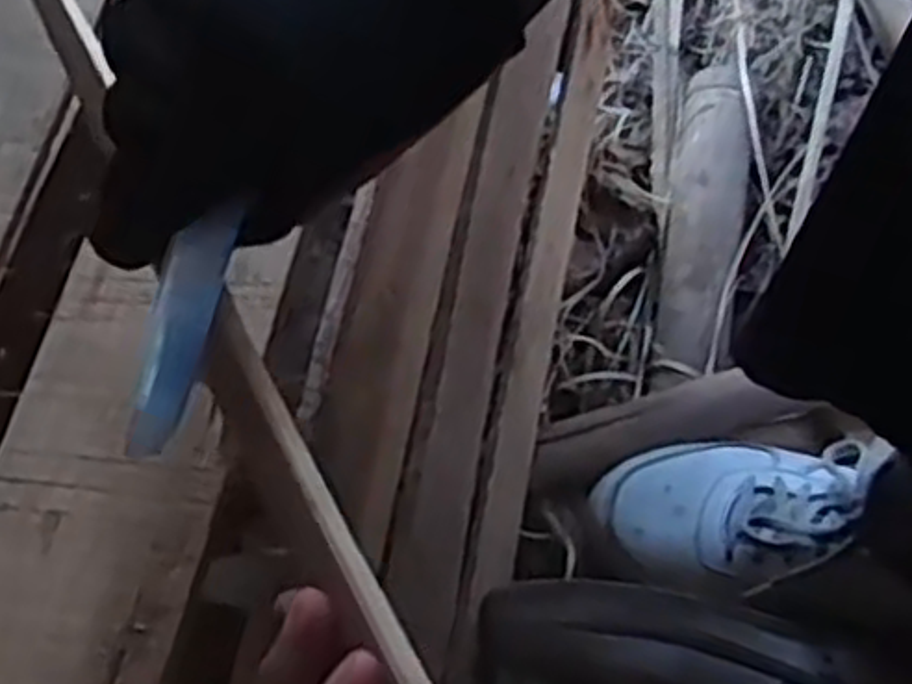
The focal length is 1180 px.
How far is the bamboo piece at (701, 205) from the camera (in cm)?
86.1
